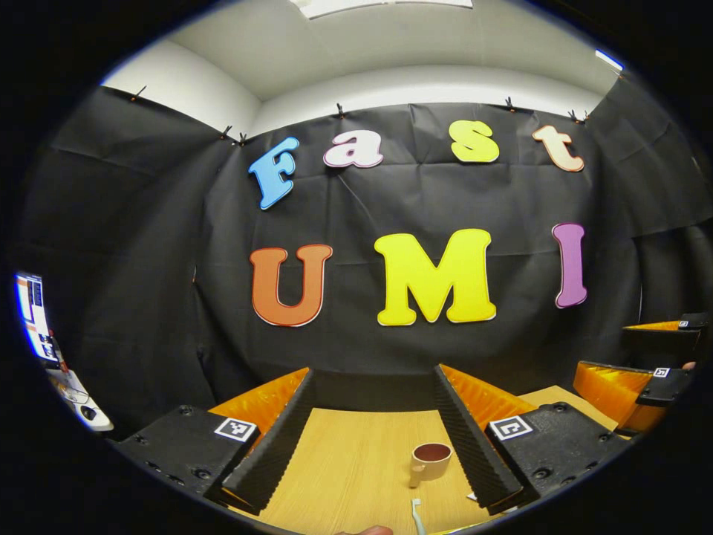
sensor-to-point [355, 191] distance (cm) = 72
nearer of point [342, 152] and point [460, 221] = point [460, 221]
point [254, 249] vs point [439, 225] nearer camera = point [439, 225]
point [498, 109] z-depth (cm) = 67
